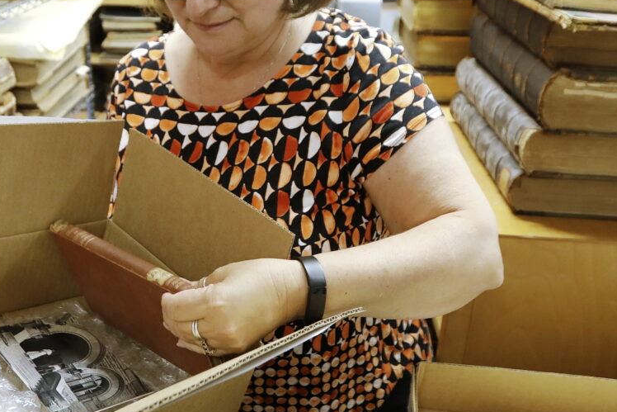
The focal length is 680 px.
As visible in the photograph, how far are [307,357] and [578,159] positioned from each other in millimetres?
610

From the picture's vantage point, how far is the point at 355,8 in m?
2.31

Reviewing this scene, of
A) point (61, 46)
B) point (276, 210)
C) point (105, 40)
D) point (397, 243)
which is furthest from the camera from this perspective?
point (105, 40)

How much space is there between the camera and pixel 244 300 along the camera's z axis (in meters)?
0.63

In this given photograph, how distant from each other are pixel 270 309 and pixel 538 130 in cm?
71

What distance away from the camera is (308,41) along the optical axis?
946mm

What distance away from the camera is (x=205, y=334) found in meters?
0.63

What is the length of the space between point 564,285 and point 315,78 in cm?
62

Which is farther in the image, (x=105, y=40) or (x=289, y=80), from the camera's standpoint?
(x=105, y=40)

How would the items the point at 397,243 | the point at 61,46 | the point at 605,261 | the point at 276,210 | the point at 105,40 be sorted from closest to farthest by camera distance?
the point at 397,243
the point at 276,210
the point at 605,261
the point at 61,46
the point at 105,40

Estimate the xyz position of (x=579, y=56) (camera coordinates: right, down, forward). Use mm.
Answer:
(441, -247, 1140)

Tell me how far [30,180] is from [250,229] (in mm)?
286

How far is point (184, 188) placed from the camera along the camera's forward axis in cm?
76

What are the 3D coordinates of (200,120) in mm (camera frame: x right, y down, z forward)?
(-153, -122, 952)

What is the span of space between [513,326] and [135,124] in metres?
0.75

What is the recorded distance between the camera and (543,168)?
122cm

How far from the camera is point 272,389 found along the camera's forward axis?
3.13 feet

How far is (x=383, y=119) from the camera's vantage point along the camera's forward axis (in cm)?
89

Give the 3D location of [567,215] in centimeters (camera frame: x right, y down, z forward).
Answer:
(46, 1, 127)

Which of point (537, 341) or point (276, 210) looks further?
point (537, 341)

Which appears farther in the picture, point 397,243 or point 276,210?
point 276,210

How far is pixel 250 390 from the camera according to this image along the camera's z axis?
963mm

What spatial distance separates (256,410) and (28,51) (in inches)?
55.9
